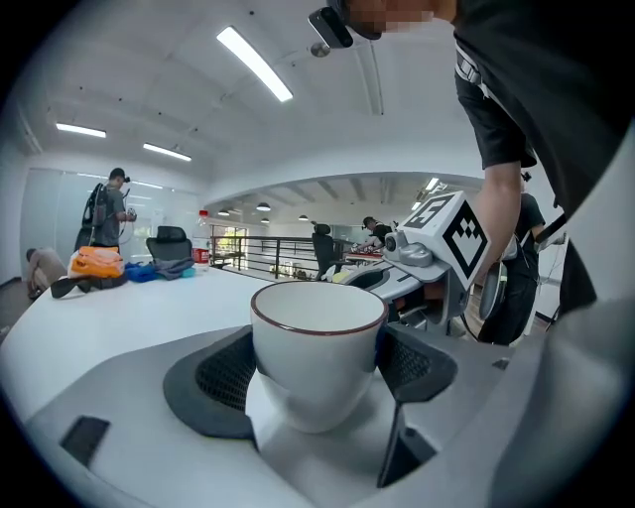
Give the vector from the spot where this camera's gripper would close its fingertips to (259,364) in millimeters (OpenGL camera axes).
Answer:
(-41, -6, 44)

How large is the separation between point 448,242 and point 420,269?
1.45 inches

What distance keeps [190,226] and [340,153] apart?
193.79 inches

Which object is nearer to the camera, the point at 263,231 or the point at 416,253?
the point at 416,253

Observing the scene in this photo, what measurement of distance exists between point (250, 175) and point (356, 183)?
3.452 meters

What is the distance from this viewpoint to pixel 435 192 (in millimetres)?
3918

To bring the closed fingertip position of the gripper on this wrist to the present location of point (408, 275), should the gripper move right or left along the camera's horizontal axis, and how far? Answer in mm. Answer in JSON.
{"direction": "right", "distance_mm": 80}

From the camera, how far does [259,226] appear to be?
554.8cm

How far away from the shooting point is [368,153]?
2.309m

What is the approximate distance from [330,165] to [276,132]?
1896 mm

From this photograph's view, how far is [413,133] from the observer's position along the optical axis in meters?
1.973

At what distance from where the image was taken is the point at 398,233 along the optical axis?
16.6 centimetres

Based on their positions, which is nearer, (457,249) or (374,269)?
(457,249)

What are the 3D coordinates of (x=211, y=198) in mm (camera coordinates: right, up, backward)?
(-3582, 1814, -4170)

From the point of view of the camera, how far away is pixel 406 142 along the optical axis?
2041 mm

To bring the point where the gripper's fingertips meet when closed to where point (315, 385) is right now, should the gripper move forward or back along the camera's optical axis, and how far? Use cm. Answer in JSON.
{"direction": "back", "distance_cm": 5.4}

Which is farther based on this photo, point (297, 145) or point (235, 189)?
point (235, 189)

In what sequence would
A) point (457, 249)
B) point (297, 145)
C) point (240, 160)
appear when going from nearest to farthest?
point (457, 249), point (297, 145), point (240, 160)

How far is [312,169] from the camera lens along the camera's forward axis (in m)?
2.733

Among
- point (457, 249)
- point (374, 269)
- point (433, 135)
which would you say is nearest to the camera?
point (457, 249)

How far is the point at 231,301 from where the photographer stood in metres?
0.293

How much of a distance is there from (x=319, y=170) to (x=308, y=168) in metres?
0.279

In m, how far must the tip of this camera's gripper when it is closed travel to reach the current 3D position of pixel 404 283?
0.077

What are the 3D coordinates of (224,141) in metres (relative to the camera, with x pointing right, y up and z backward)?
(-2.768, 3.266, -3.308)

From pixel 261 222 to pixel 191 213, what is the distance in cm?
250.4

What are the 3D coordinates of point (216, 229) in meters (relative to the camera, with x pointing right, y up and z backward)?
(-3.809, 0.884, -4.857)

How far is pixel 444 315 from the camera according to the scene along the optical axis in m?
0.118
